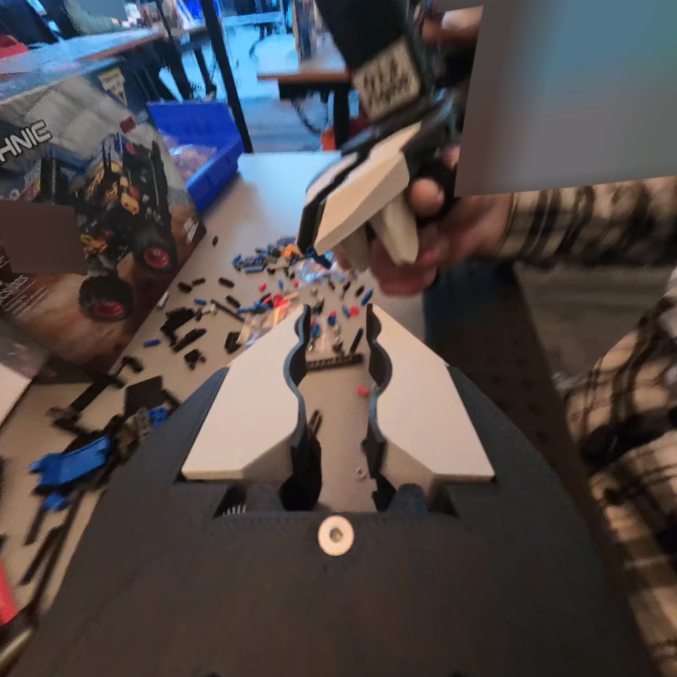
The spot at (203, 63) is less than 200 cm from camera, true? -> no
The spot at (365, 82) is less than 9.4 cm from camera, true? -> no
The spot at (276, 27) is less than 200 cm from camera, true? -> no
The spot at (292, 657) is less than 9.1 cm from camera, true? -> yes
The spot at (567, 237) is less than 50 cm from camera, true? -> yes
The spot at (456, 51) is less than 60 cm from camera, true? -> no
